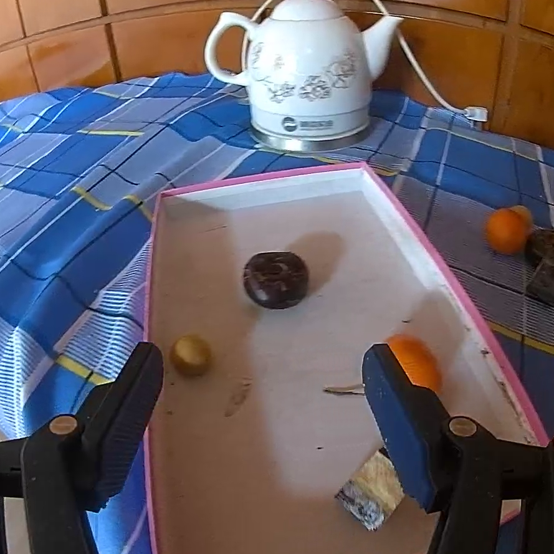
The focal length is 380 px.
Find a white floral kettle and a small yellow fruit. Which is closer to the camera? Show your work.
White floral kettle: at (311, 70), depth ≈ 36.5 cm
Small yellow fruit: at (189, 354), depth ≈ 20.3 cm
Depths: 20.3 < 36.5
Closer: small yellow fruit
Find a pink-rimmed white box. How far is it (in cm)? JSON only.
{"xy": [252, 452], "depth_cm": 17.6}
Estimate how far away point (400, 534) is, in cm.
13.4
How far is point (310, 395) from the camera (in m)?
0.20
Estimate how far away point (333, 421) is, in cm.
18.6
